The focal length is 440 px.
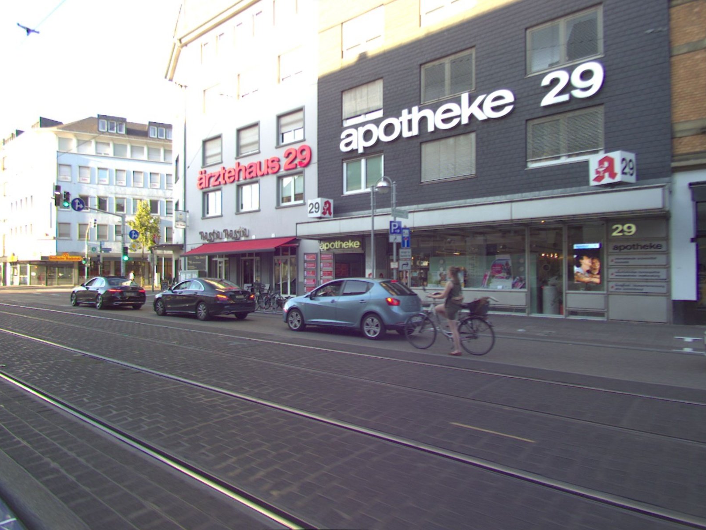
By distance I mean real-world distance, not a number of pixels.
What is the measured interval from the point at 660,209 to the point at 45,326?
54.6 ft

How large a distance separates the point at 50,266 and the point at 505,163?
48641mm

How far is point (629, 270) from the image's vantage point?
44.4 feet

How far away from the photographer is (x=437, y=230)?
15.4 metres

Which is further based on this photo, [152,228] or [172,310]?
[152,228]

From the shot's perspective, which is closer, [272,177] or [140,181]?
[272,177]

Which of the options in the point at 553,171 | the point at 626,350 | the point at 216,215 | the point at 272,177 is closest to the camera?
the point at 626,350

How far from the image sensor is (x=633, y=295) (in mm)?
13473

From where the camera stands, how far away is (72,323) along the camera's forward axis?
12.4m

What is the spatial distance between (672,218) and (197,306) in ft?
47.1

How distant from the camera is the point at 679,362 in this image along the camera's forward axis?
8.15 m

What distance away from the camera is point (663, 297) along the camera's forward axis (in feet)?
42.9

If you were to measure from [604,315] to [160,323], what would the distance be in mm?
13724

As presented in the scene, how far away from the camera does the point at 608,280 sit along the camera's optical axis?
14.5 m

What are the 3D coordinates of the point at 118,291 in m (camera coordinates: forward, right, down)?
(17.85, -9.89, 1.09)

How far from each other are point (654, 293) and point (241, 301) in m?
12.3

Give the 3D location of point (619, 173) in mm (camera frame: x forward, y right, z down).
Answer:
(12419, 7142, -2397)

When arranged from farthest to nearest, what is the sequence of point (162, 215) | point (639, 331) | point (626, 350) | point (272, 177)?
point (162, 215), point (272, 177), point (639, 331), point (626, 350)

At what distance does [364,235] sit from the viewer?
17.2 meters

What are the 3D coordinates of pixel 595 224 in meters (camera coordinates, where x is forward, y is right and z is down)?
(14.68, 7.71, -1.25)

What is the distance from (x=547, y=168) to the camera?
14799 millimetres

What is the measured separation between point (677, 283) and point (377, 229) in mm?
9146

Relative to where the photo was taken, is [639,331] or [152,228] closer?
[639,331]
